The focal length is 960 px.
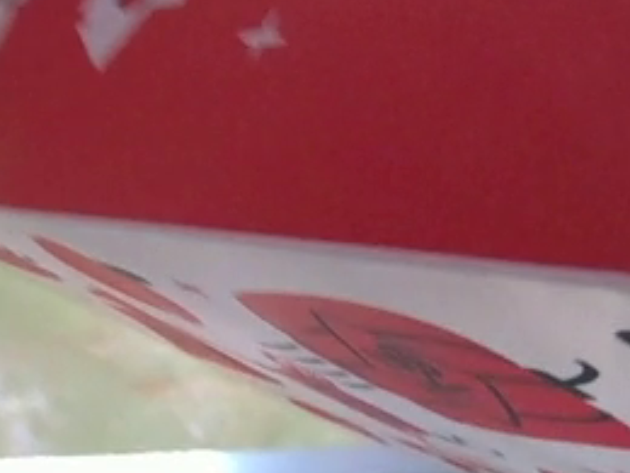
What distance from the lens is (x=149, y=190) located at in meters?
0.140

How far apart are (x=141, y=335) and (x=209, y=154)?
7.83 inches

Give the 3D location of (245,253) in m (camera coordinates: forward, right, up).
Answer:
(0.121, -0.009, -0.002)

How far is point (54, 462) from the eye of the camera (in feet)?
0.996

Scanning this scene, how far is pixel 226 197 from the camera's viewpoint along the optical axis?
123 millimetres

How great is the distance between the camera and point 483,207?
9.2 centimetres

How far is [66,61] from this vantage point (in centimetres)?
19.2

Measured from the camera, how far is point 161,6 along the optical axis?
167mm

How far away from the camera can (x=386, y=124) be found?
0.350 ft

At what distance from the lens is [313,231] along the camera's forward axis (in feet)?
0.352

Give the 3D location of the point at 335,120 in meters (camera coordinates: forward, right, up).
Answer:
(0.114, 0.002, 0.013)

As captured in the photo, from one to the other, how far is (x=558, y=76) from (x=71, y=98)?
0.112 m

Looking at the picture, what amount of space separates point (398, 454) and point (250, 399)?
0.078 meters

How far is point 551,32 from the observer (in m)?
0.096

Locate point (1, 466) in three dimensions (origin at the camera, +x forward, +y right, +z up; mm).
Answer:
(293, -101, -74)

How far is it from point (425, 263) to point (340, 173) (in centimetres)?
1.9
